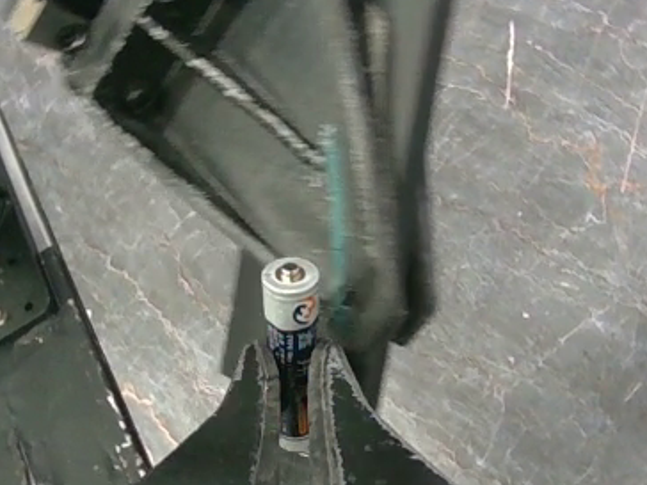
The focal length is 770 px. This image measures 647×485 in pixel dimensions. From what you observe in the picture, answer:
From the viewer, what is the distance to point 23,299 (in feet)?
1.59

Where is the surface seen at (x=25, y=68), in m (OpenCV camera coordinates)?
(-0.235, -0.137, 0.603)

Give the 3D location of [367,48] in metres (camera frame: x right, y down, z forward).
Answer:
(0.008, -0.037, 0.150)

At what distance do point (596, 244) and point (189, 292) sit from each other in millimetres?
239

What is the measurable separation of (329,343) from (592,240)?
1.056 feet

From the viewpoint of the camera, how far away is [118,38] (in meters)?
0.16

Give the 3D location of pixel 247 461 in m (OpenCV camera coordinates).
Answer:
(-0.009, 0.025, 0.087)

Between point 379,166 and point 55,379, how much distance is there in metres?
0.37

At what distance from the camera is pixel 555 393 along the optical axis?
0.39 m

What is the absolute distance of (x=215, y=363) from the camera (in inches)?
17.47

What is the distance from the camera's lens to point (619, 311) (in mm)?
404

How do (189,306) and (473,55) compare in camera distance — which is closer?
(189,306)

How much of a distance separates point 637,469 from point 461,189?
0.599 feet

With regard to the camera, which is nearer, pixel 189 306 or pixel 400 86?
pixel 400 86

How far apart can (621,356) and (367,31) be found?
0.30 meters

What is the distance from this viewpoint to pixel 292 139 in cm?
15.4

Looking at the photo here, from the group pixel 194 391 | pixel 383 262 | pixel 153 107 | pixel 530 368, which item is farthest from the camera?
pixel 194 391

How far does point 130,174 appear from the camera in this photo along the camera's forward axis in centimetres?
52.6

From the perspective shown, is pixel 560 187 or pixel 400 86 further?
pixel 560 187

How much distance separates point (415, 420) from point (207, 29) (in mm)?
284

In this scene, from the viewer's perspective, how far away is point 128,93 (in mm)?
166

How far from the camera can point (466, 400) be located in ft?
1.31

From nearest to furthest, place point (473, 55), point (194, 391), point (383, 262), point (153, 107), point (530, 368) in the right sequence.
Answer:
point (383, 262) → point (153, 107) → point (530, 368) → point (194, 391) → point (473, 55)
